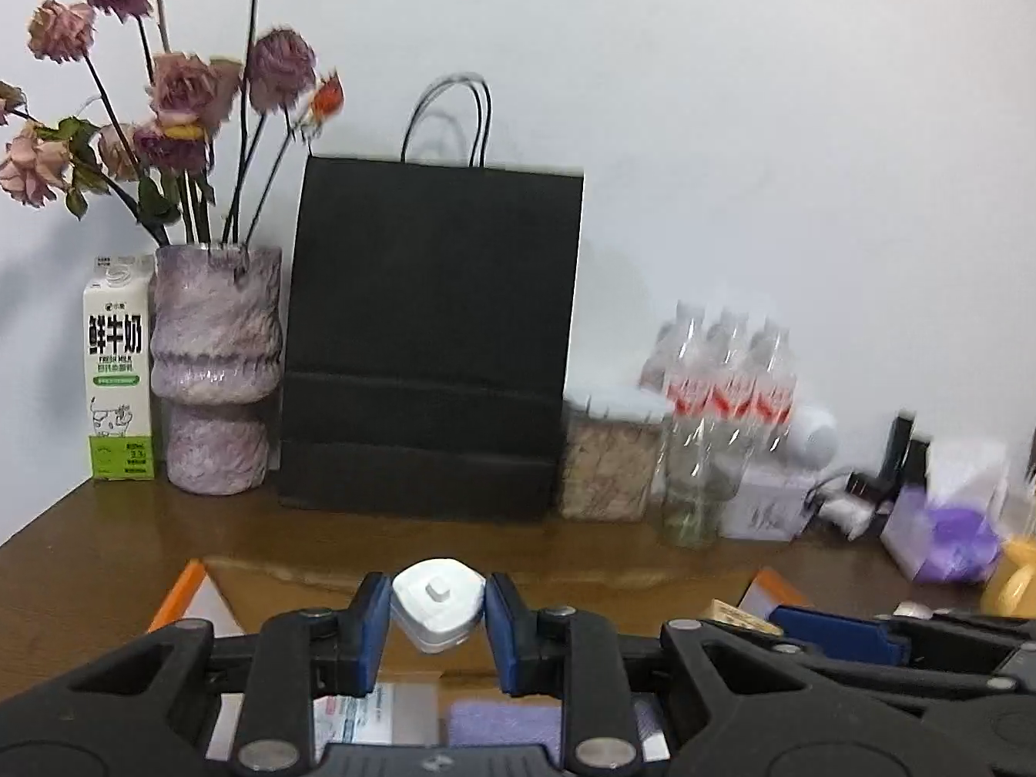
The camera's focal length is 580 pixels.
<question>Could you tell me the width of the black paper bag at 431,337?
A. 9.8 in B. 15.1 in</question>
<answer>A.</answer>
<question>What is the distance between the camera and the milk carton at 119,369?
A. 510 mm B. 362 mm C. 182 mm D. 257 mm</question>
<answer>A.</answer>
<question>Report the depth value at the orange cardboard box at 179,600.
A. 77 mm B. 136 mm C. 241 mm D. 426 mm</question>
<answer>C.</answer>
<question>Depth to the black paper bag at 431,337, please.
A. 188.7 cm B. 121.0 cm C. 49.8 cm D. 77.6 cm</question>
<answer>C.</answer>
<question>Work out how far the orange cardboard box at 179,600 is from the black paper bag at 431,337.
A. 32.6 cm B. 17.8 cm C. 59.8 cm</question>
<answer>A.</answer>
